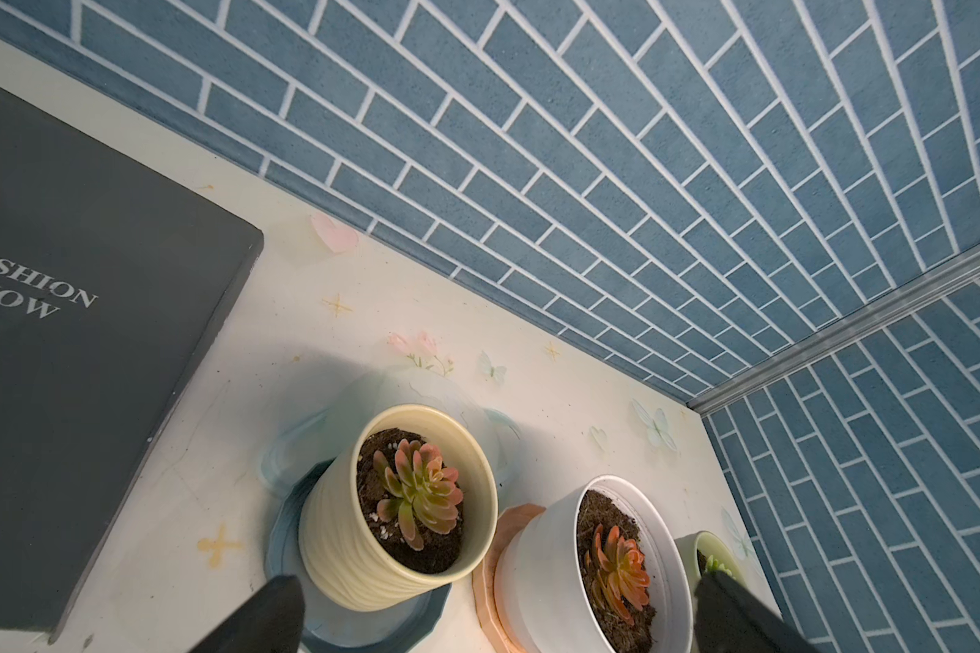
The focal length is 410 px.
fingertip distance (the grey-blue saucer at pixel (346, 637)) (mm) = 241
fingertip distance (the grey book) (mm) = 320
fingertip distance (the succulent at pixel (623, 578)) (mm) = 251
fingertip distance (the white pot at pixel (541, 604)) (mm) = 231
